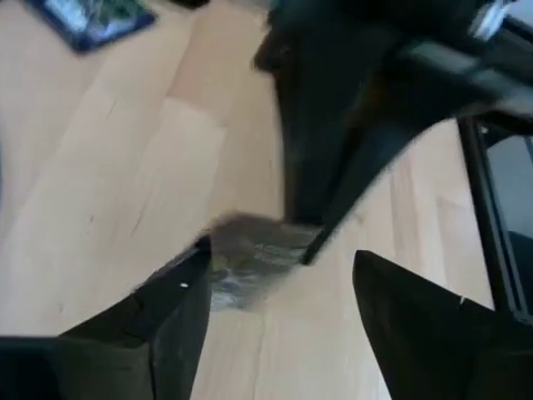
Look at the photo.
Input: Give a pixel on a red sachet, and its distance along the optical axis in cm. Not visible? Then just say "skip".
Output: skip
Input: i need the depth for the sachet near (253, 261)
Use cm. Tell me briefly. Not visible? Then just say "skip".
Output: 12.3 centimeters from the camera.
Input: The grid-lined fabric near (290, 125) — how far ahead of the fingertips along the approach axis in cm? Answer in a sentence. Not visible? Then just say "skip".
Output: skip
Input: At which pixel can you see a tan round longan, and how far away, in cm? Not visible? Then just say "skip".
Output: skip
